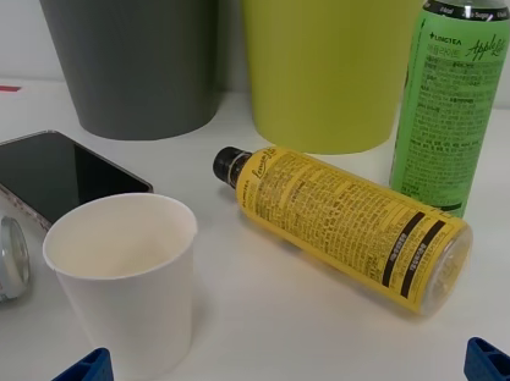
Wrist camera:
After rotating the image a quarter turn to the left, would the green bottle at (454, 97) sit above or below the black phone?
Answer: Above
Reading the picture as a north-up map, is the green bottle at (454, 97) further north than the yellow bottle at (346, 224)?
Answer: Yes
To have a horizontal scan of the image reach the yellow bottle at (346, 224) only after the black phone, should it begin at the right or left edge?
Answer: Left
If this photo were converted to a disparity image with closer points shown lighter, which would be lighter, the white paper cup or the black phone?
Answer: The white paper cup
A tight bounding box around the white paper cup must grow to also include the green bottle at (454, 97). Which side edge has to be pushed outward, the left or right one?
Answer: Right
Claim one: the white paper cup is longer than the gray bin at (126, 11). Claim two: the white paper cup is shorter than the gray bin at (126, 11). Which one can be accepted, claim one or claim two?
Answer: Claim two
